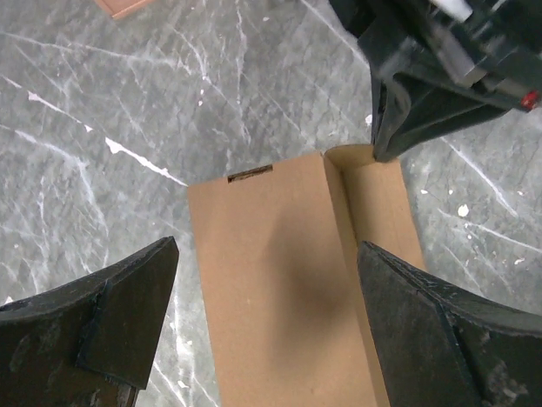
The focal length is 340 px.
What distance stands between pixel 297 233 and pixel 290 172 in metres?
0.037

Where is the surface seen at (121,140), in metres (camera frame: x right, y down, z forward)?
(-0.138, -0.058, 0.314)

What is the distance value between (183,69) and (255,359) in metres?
0.253

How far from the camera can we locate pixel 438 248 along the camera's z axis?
237 millimetres

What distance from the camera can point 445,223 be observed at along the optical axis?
0.781 ft

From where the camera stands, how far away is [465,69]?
10.5 cm

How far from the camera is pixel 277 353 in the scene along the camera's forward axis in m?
0.190

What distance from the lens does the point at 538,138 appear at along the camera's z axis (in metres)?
0.233

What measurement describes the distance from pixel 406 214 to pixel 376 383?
0.111 metres

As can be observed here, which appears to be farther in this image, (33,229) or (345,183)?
(33,229)

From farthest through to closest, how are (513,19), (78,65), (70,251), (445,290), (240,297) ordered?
(78,65) > (70,251) > (240,297) > (513,19) > (445,290)

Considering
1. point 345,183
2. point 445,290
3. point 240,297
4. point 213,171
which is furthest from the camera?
point 213,171

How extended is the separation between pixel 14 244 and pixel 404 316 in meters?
0.365

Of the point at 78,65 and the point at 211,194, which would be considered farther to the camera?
the point at 78,65

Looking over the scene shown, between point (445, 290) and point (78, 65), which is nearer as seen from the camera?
point (445, 290)

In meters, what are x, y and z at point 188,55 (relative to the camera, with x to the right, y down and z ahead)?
(-0.076, -0.136, 0.312)

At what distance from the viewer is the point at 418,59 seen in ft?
0.380

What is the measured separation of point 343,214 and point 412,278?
121mm

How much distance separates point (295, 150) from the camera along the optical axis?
0.273 m

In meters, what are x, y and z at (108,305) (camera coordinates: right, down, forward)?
(-0.044, 0.028, 0.091)

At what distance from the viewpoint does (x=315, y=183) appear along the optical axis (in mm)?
200

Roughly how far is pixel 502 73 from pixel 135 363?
0.515 feet

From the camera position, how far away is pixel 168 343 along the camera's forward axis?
10.69 inches
